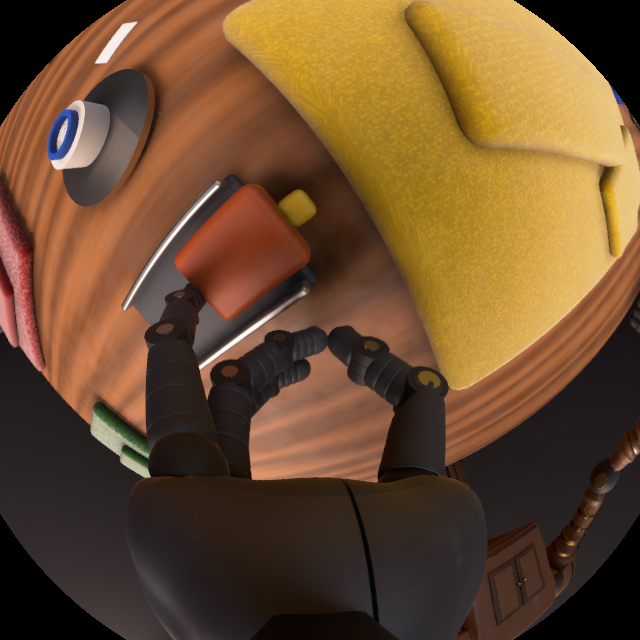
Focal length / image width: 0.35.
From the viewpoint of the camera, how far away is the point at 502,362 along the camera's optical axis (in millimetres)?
146

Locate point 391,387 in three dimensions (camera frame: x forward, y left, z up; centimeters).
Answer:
(9.4, -3.2, -3.0)

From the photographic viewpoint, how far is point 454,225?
0.096 m

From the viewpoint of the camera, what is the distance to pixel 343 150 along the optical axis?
0.085m

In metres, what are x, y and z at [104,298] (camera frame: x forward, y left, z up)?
(0.150, 0.213, 0.021)

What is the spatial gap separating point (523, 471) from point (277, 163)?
171.5 centimetres

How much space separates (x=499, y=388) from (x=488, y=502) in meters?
1.358

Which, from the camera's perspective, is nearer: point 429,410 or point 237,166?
point 429,410

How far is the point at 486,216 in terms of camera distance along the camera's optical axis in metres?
0.091

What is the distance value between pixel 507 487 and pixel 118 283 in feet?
5.757

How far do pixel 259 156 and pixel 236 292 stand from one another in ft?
0.277

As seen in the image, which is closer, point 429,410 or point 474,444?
point 429,410

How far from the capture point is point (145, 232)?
12.5 cm

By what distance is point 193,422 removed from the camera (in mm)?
41

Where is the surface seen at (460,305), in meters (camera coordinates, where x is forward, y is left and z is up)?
(0.119, -0.086, 0.009)

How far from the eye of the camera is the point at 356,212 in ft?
0.416

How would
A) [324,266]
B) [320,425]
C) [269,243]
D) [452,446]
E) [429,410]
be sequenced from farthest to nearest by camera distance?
[452,446], [320,425], [324,266], [269,243], [429,410]

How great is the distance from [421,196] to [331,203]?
0.182ft

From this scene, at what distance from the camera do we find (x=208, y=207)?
0.112 metres

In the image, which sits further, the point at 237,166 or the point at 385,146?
the point at 237,166

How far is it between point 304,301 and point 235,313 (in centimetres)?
5.5

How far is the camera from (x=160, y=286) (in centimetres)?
13.9

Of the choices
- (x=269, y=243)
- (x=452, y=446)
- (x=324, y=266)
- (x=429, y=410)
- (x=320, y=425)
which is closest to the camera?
(x=429, y=410)
